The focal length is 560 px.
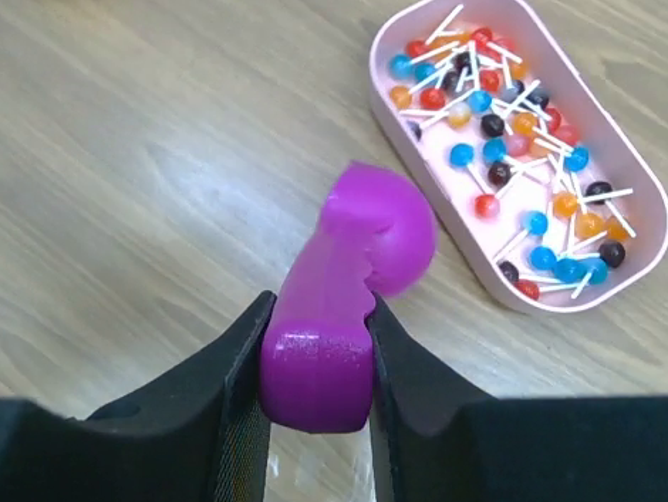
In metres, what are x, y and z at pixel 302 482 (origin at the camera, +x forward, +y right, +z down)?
(0.302, -0.017, 0.124)

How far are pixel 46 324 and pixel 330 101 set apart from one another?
213 millimetres

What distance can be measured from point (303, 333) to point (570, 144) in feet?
0.879

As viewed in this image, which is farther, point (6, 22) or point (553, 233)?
point (6, 22)

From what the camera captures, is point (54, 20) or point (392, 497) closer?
point (392, 497)

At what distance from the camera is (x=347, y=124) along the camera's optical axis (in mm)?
342

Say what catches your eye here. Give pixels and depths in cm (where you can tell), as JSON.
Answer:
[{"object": "pink oval tray", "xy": [473, 258], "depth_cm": 30.1}, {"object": "magenta scoop", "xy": [360, 235]}, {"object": "wooden table", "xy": [141, 142], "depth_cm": 34.2}, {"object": "candies", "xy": [509, 148], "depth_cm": 32.2}]

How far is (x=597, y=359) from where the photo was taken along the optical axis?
31.2 centimetres

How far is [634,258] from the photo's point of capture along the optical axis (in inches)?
11.84

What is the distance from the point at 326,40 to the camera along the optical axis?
353mm

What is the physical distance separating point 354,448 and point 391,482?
9.29 inches

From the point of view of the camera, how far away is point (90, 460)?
1.84 inches

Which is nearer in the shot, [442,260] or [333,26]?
[442,260]

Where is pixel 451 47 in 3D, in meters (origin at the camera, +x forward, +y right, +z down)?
(0.328, 0.070, -0.122)

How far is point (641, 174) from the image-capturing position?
11.45 inches

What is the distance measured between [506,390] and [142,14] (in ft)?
1.061

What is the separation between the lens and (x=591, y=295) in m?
0.296

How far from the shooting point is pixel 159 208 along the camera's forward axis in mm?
333
